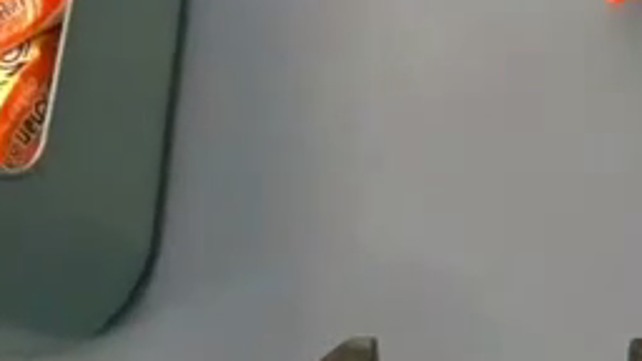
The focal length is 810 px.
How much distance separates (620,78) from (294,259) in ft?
0.467

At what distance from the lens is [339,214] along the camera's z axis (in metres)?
0.323

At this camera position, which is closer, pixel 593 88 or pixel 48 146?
pixel 593 88

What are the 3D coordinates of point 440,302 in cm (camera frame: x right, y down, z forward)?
(4.2, 4.3, 28.0)

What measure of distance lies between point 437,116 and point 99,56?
14.8 cm

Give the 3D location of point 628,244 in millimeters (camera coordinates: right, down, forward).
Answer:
(98, 20, 248)

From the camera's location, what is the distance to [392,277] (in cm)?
29.6

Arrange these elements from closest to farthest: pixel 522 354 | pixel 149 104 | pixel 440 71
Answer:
1. pixel 522 354
2. pixel 440 71
3. pixel 149 104

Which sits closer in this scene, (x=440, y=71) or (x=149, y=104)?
(x=440, y=71)

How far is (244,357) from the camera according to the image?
32.2 cm

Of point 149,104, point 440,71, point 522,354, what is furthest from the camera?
point 149,104

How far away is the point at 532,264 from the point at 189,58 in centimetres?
22.2

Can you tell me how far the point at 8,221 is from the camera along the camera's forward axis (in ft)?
1.015

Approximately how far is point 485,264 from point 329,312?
0.065m

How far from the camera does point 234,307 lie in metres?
0.335

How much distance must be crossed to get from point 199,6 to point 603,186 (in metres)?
0.246

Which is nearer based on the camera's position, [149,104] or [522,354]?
[522,354]

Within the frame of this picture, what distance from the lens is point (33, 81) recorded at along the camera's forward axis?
15.40 inches

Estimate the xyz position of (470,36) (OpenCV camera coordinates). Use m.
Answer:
(0.060, -0.057, 0.319)

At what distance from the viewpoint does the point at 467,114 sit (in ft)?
1.001

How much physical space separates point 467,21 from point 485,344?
132 millimetres

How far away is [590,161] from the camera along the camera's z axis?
0.267 m

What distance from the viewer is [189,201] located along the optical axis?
37.7 centimetres
